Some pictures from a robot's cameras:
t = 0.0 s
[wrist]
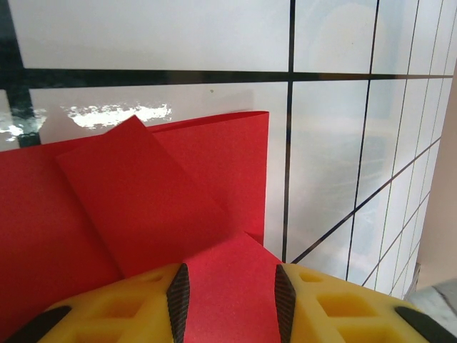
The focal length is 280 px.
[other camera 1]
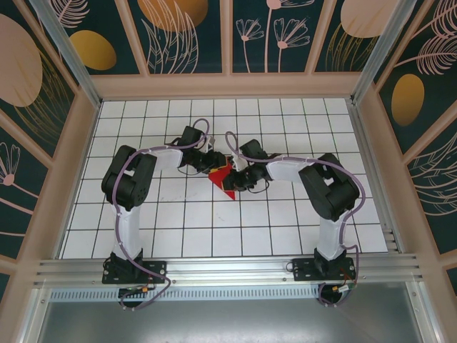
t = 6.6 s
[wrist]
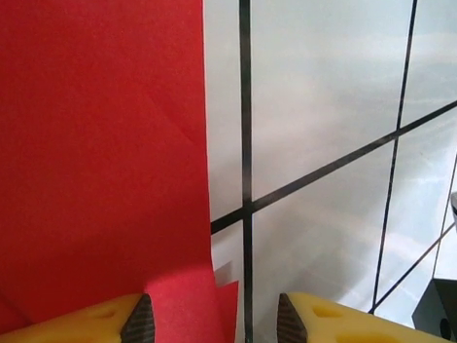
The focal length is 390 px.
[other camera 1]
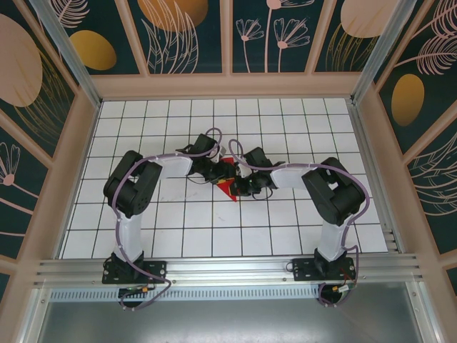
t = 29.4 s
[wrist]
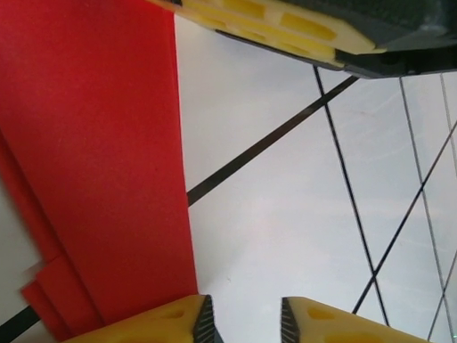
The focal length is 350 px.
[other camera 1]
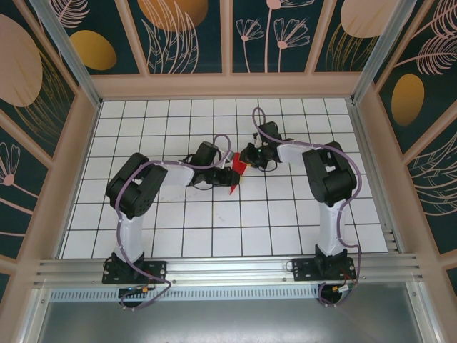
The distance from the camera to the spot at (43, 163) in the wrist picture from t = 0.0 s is 6.1 cm.
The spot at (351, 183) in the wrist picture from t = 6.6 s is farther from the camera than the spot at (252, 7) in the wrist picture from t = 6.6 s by 6.3 cm.
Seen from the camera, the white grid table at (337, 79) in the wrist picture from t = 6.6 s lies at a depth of 13.0 cm.
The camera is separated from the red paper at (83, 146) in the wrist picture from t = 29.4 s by 8.1 cm.
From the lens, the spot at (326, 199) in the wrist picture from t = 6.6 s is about 14.6 cm away.
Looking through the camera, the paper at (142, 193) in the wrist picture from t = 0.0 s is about 7.6 cm away.
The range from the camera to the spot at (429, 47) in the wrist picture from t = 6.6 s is 17.9 cm.
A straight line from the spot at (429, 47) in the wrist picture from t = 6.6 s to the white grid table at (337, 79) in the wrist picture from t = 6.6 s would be 7.9 cm long.
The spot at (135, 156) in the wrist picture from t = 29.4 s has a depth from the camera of 9.0 cm.
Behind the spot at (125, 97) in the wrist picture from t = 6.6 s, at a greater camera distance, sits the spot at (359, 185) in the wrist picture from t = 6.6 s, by 8.9 cm.
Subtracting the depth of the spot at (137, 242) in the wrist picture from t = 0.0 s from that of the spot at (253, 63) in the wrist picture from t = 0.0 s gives 2.6 cm.
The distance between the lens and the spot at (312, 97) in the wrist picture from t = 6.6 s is 12.3 cm.
